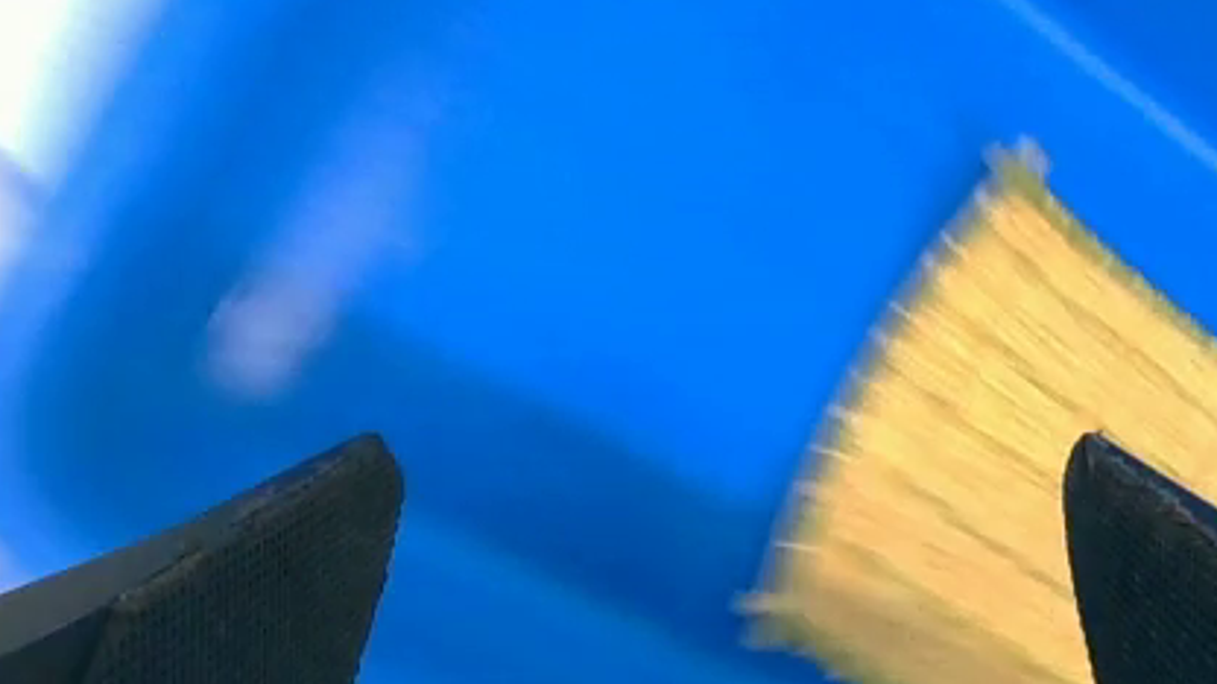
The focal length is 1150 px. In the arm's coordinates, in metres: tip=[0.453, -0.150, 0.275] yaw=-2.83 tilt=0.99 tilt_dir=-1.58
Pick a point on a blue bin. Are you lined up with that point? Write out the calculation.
Blue bin: pixel (530, 138)
Where the gripper would land if it went straight down: (424, 395)
Offset right in the picture ≈ 0.035 m
Offset up in the picture ≈ 0.090 m
Picture right, in the arm's axes = (cos(yaw), sin(yaw)) = (cos(-2.83), sin(-2.83)) = (-0.952, -0.307)
Picture up, in the arm's axes = (-sin(yaw), cos(yaw)) = (0.307, -0.952)
Move = offset right · picture right + offset up · picture up = 0.035 · (-0.952, -0.307) + 0.090 · (0.307, -0.952) = (-0.006, -0.096) m
Target = tip + move = (0.453, -0.150) + (-0.006, -0.096) = (0.447, -0.246) m
Distance to move = √((-0.006)² + (-0.096)²) = 0.096 m
Lined up (within 0.02 m)? 0.096 ≥ 0.02, so no
